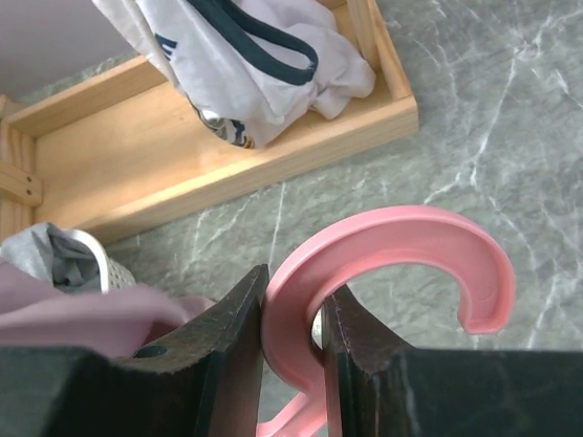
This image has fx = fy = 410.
Can you tell how far the spot at <263, 211> is from the camera?
About 50.5 centimeters

Camera distance of the spot at <169, 124>?
About 59.3 centimeters

Checking: how far is the spot at <293, 296> from my camera right now?
About 11.8 centimeters

Of the spot at <105, 73> and the spot at <236, 34>, which one is farther from the camera?
The spot at <105, 73>

What depth would a depth sensor at the camera report for the spot at <314, 312>?
About 12.3 centimeters

